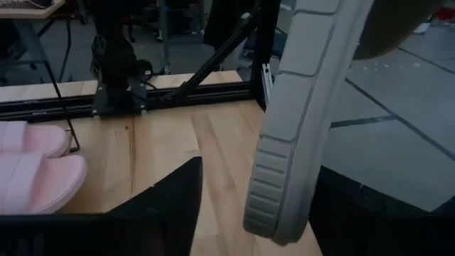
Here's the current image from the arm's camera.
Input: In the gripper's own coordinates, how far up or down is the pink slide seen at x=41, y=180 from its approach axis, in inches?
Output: 4.8 inches down
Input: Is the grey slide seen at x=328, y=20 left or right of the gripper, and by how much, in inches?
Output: 0.7 inches to the right
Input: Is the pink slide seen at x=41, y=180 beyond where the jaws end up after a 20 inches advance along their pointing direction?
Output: no
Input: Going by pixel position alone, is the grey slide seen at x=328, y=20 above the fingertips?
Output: yes
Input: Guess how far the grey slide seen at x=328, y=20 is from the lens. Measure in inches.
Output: about 2.6 inches
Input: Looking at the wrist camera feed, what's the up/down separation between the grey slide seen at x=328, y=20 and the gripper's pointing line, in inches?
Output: 2.5 inches up
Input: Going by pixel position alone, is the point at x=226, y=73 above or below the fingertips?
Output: above
